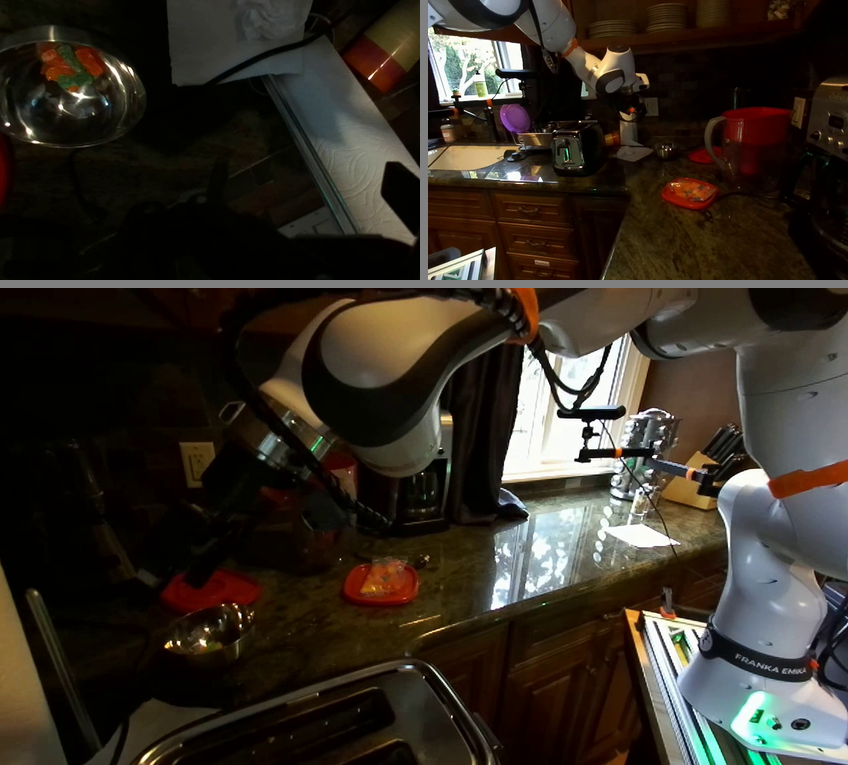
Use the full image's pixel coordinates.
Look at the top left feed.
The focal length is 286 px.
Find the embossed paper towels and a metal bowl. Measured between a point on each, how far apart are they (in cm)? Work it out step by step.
Embossed paper towels: pixel (350, 144), depth ≈ 25.0 cm
Metal bowl: pixel (77, 101), depth ≈ 26.2 cm
Offset across the image ≈ 24.8 cm
Depth offset = 26.2 − 25.0 = 1.2 cm
Straight-line distance = √(offset across the image² + depth offset²) = √(24.8² + 1.2²) = 24.8 cm
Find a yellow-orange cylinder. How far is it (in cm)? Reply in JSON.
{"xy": [400, 47], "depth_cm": 33.4}
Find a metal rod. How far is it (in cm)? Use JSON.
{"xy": [311, 152], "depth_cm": 25.7}
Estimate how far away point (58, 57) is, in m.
0.25
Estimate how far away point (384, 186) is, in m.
0.16
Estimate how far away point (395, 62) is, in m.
0.34
